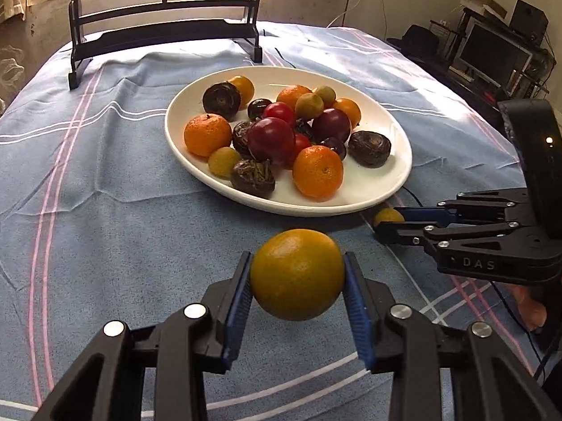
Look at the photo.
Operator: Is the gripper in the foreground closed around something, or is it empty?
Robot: The foreground gripper is closed around a round, yellow-orange fruit.
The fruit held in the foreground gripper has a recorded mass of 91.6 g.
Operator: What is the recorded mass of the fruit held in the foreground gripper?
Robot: The recorded mass of the fruit is 91.6 g.
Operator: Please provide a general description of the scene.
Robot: A white dish of assorted fruit and dark, wrinkled items rests on a blue cloth with white and pink stripes. In the foreground, a black gripper holds a round, yellow-orange fruit, while a second black gripper reaches in from the right. A black rack stands at the far end of the cloth, and a monitor is visible in the background at the upper right.
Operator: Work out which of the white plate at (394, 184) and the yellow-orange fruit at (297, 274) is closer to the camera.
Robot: the yellow-orange fruit
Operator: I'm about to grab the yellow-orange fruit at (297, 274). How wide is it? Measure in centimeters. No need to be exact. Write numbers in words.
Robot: four centimetres
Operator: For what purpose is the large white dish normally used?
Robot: Holding or serving food.
